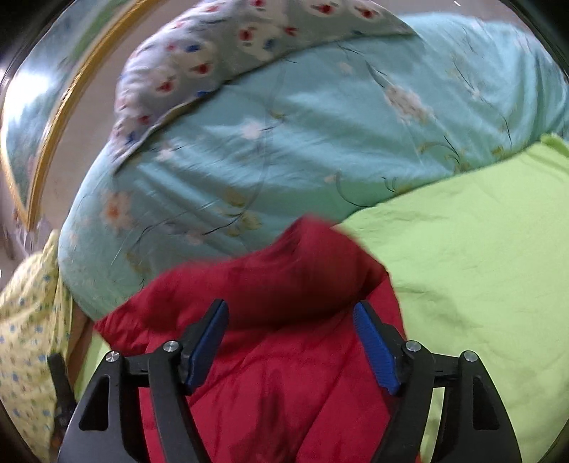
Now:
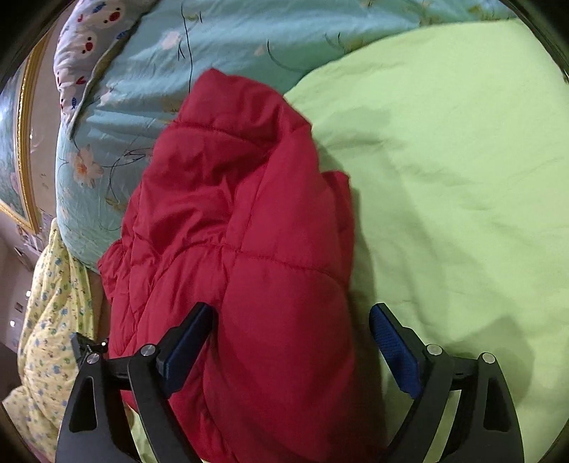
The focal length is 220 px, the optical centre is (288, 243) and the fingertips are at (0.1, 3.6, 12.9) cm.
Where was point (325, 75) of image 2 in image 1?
[378, 216]
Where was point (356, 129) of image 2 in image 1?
[401, 277]
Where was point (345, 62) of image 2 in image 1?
[396, 207]
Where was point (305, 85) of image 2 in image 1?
[359, 222]
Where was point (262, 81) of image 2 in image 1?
[323, 207]
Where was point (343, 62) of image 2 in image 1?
[394, 205]
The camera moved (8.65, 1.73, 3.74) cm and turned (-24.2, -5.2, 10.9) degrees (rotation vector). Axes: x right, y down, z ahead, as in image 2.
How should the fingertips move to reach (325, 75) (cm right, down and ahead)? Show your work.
Same point in image 1: (378, 216)
Lens distortion: significant, but it mostly cancels in the depth
Corrected for the turn = (378, 216) rotated by (24.2, 5.2, -10.9) degrees = (403, 82)
Disparity in x = 403 − 325 = 78 px
Pixels from centre = 403 − 288 = 115 px
Depth = (focal length × move right − pixels from centre × move ahead) ÷ disparity = (220 × 8.65 − 115 × 3.74) ÷ 78 = (1903 − 430.1) ÷ 78 = 1472.9 ÷ 78 = 18.9 cm
Right of the camera ≈ 4.1 cm
Down from the camera ≈ -18.6 cm
Offset = (right, down, depth) − fingertips = (4.1, -18.6, 18.9) − (0.1, 3.6, 12.9) = (4.0, -22.2, 6.0) cm
Would the fingertips close on that exact spot? no
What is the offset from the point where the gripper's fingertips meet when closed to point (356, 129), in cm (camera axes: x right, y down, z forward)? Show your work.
Same point in image 1: (401, 277)
Lens distortion: too large to triangulate
Estimated depth ≈ 15.8 cm
Right of the camera ≈ 5.6 cm
Down from the camera ≈ -9.4 cm
Offset = (right, down, depth) − fingertips = (5.6, -9.4, 15.8) − (0.1, 3.6, 12.9) = (5.5, -13.0, 2.9) cm
Would the fingertips close on that exact spot? no
